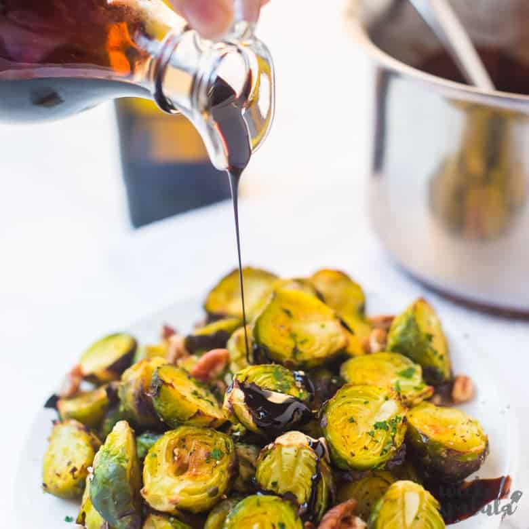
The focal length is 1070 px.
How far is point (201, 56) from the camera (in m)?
0.358
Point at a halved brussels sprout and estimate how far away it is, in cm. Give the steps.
Pixel: (188, 469)
Endpoints: (144, 498), (232, 441)
Size in pixels = √((232 - 144)² + (498 - 441)²) = 105 px
Actual size ≈ 3.8 cm
Depth = focal length × actual size / size in pixels = 1070 × 3.8 / 105 = 38.7 cm
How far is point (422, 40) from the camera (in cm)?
56.0
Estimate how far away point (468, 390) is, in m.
0.434
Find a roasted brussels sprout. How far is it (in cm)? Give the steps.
Pixel: (117, 479)
Endpoints: (117, 423), (119, 527)
Size in pixels = √((119 - 117)² + (527 - 423)²) = 104 px
Actual size ≈ 3.7 cm
Depth = focal length × actual size / size in pixels = 1070 × 3.7 / 104 = 38.1 cm
